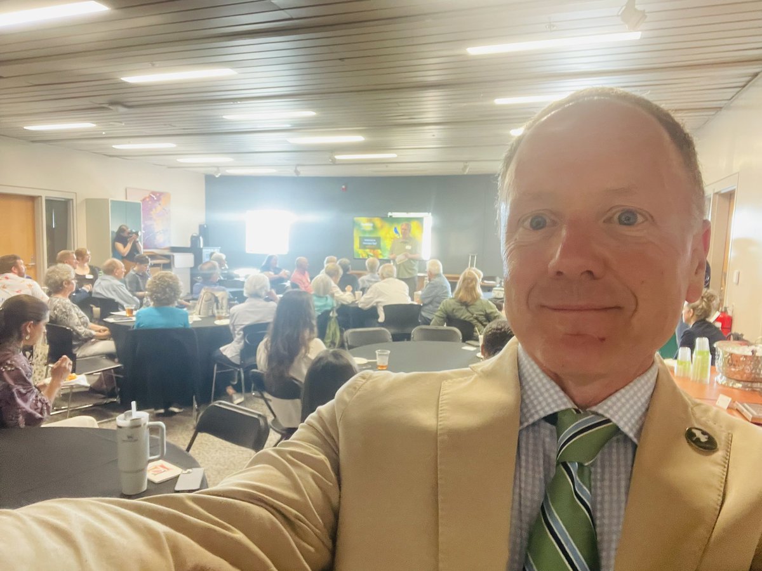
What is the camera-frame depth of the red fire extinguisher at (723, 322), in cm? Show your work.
Opposite edges: (724, 307), (724, 335)
Actual size across the view ~ 27.6 cm
Size in the image = 335 - 307 = 28 px
Focal length ~ 460 px
Depth = focal length * actual size / size in the image = 460 * 27.6 / 28 = 453.4 cm
